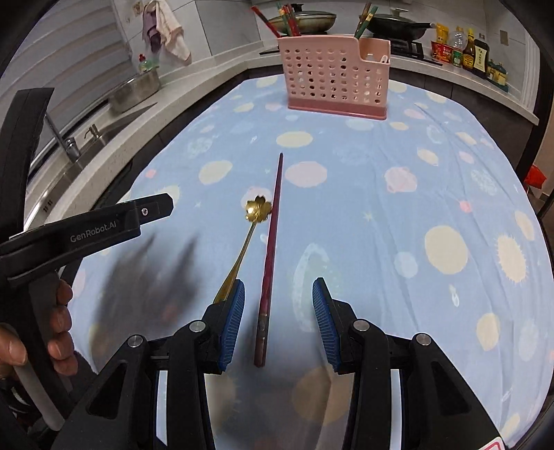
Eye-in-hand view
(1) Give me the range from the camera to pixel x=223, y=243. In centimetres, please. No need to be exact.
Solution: 20 centimetres
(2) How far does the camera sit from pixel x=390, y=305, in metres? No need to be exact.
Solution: 0.14 metres
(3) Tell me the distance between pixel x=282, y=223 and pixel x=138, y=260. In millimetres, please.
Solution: 169 millimetres
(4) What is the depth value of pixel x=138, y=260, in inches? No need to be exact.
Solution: 8 inches
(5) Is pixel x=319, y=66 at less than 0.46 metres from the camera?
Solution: yes
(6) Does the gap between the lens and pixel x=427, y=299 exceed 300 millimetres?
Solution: no
